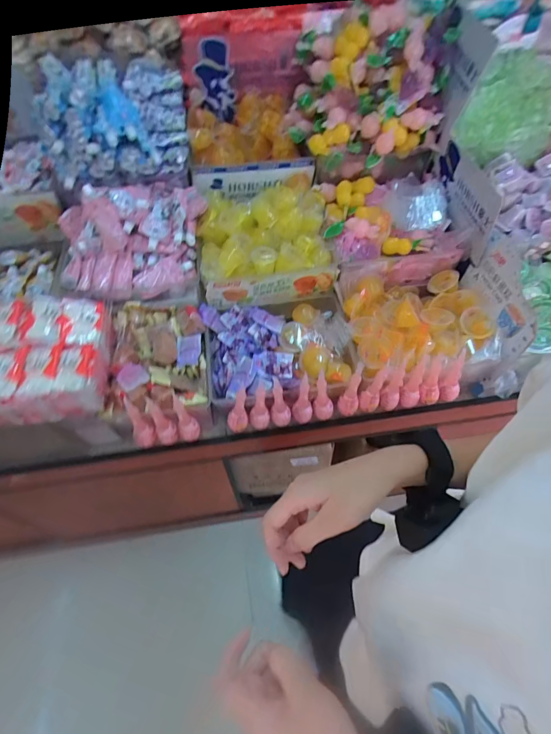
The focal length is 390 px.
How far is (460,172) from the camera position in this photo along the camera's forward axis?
0.924 meters

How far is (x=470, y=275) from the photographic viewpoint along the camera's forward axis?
0.901 metres

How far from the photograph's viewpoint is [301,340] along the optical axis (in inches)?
34.25

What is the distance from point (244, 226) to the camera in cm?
86.7

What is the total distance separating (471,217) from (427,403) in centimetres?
43.7

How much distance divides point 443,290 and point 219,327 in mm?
532

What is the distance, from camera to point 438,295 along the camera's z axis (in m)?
0.896

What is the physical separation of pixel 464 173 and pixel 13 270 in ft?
3.478

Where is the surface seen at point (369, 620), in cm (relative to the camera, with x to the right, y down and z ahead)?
(9.1, 24.6, 37.4)

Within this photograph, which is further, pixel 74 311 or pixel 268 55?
pixel 268 55

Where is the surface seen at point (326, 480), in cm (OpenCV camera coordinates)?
(4.6, 10.2, 34.9)

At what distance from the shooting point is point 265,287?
2.837 feet

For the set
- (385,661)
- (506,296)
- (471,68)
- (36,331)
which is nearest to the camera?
(385,661)

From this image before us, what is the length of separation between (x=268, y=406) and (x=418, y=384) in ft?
1.014

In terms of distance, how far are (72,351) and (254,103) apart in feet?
2.348

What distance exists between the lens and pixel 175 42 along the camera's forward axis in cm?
80.7

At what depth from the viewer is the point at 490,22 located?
863mm

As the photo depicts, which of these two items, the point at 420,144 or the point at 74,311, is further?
the point at 420,144

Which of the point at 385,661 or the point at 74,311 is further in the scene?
the point at 74,311

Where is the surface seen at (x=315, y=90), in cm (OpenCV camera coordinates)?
(9.1, -63.2, 87.8)

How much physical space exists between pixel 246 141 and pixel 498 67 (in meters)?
0.676

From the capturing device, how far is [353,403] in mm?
787

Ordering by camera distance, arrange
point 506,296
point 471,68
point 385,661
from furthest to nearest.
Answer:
point 471,68
point 506,296
point 385,661
